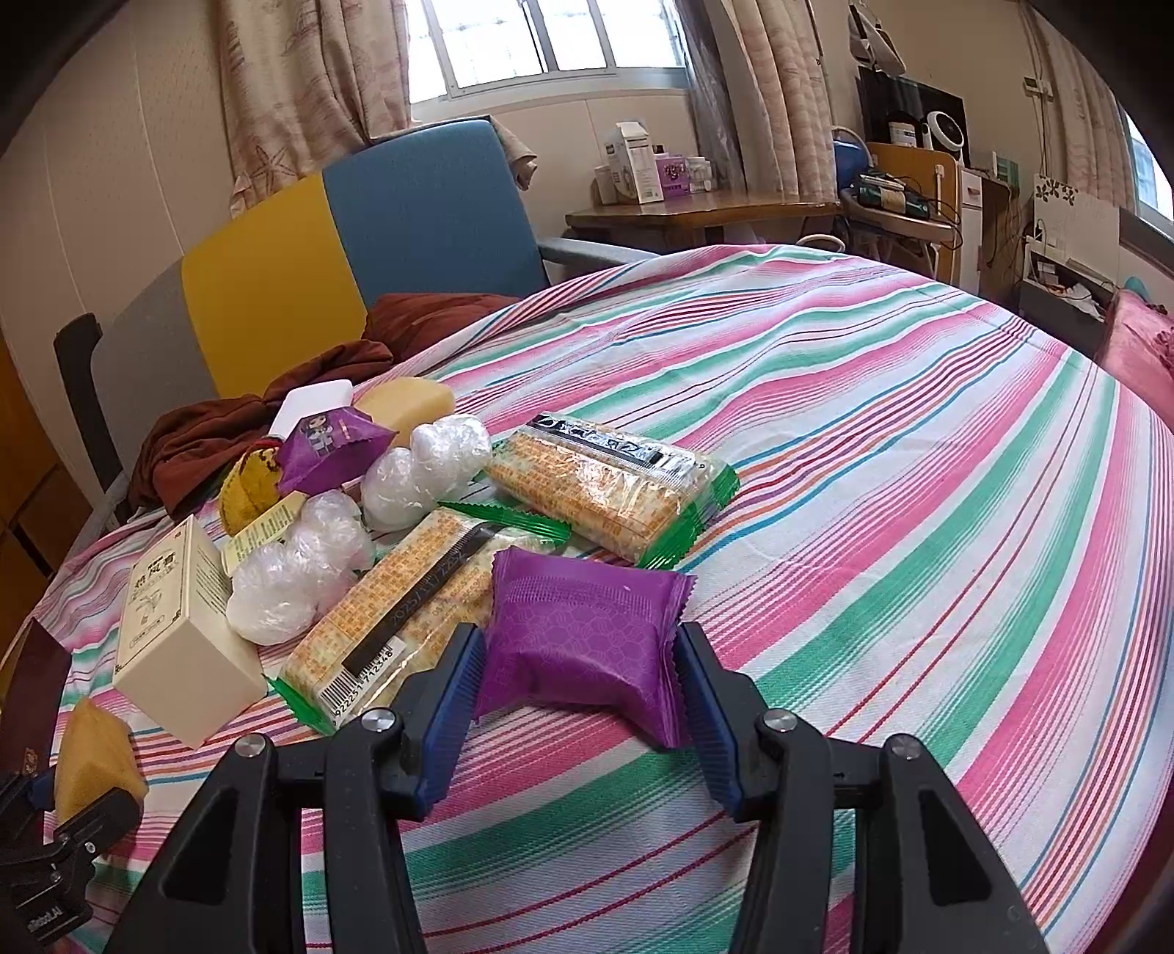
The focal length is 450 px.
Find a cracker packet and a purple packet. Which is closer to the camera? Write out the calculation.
Cracker packet: pixel (642, 498), depth ≈ 15.4 cm
Purple packet: pixel (577, 630), depth ≈ 11.0 cm
Depths: 11.0 < 15.4
Answer: purple packet
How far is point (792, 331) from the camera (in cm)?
26.7
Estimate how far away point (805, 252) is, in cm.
41.6
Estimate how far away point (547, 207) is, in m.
1.06
